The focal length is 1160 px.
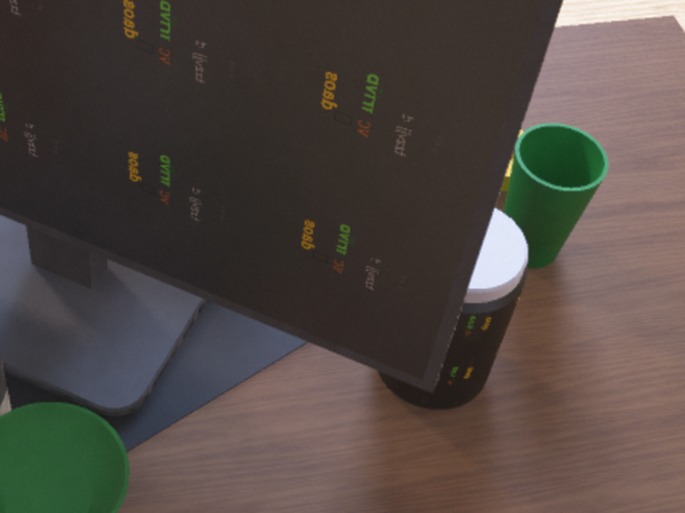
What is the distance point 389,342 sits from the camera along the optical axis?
30.81 inches

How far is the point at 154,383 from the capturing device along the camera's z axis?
861 mm

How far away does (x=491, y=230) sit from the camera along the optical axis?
31.64 inches

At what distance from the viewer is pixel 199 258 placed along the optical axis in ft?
2.618

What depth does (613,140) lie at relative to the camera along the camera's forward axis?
109.1 centimetres

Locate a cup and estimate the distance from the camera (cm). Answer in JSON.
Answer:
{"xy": [546, 202], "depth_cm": 90.7}

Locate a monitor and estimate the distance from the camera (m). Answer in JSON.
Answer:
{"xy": [106, 39], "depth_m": 0.676}

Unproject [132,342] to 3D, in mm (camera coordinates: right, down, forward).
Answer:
(-159, 65, 875)

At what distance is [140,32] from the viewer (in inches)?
26.03

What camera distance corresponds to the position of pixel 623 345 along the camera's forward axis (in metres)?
0.944

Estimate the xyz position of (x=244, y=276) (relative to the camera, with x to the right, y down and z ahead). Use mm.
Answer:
(-67, 14, 793)

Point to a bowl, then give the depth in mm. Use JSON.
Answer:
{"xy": [44, 480], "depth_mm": 803}

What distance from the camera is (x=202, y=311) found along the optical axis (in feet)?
2.994
